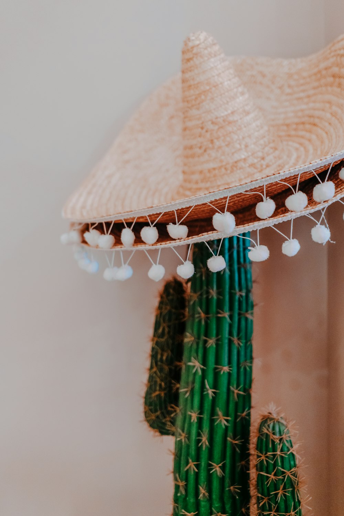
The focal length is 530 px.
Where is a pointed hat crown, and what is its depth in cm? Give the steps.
Position in the image: (218, 121)
Edges: (200, 33), (232, 183)
Size in pixels = sqrt((232 - 200)^2 + (183 - 33)^2) = 153 px
Real size ≈ 21.0 cm
Distance = focal length * real size / size in pixels = 530 * 21.0 / 153 = 72.7 cm
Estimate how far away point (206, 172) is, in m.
0.727
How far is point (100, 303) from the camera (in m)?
1.040
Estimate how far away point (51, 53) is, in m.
0.960
